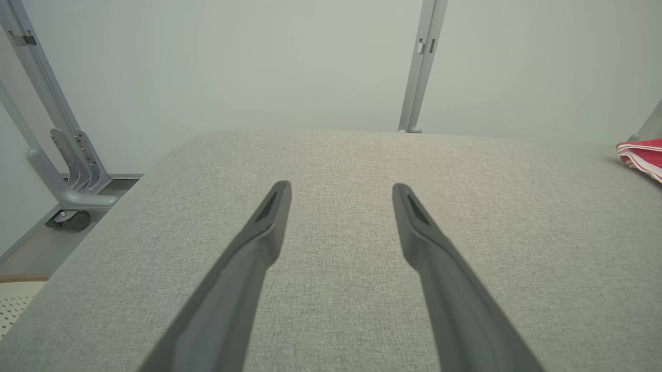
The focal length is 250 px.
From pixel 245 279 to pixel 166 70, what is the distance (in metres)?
0.774

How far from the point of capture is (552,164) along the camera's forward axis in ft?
1.296

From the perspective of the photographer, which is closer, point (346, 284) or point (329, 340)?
point (329, 340)

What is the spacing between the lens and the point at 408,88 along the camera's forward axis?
2.360 feet

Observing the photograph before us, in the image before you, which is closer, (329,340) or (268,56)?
(329,340)

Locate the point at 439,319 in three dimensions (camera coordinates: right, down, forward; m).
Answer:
(0.029, 0.038, 0.066)

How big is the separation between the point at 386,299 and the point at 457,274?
0.544 ft

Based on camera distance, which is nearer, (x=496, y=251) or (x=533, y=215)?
(x=496, y=251)

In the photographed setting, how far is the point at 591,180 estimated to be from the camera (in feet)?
1.186

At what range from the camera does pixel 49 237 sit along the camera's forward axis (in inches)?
26.53

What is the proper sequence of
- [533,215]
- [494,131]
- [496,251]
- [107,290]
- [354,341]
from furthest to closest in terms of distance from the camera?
1. [494,131]
2. [533,215]
3. [496,251]
4. [107,290]
5. [354,341]

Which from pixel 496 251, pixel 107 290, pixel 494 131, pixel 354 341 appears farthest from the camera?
pixel 494 131

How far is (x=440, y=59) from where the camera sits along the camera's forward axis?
68.6 centimetres

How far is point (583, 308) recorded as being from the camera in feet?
0.679

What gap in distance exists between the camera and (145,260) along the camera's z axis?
24.0 cm

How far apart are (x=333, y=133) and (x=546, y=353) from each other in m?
0.394

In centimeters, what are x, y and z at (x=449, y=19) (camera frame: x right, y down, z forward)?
(30.9, -40.5, 63.3)

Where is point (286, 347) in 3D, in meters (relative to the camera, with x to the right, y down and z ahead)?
(-0.032, 0.128, 0.185)

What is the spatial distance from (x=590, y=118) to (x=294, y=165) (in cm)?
105.1

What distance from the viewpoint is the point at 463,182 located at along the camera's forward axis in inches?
13.38

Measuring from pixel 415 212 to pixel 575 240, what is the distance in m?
0.298

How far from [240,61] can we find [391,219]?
59.2 centimetres

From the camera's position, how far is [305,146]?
416mm
